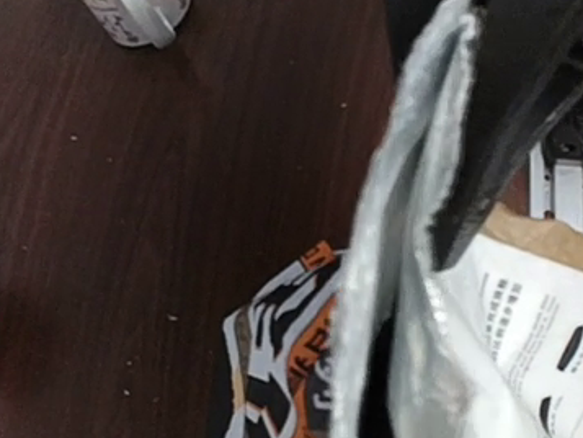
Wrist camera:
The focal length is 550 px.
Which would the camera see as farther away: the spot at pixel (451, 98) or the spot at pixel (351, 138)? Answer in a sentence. Comparing the spot at pixel (451, 98) with the spot at pixel (351, 138), the object at greater depth is the spot at pixel (351, 138).
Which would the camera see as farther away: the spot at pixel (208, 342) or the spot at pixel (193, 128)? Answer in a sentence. Comparing the spot at pixel (208, 342) with the spot at pixel (193, 128), the object at greater depth is the spot at pixel (193, 128).
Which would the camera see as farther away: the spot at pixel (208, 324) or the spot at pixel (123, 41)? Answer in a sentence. Comparing the spot at pixel (208, 324) with the spot at pixel (123, 41), the object at greater depth is the spot at pixel (123, 41).
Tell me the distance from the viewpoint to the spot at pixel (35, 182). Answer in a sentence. The spot at pixel (35, 182) sits 0.467 metres from the camera.
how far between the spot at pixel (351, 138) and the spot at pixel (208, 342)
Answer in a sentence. The Euclidean distance from the spot at pixel (351, 138) to the spot at pixel (208, 342) measures 0.184 metres.
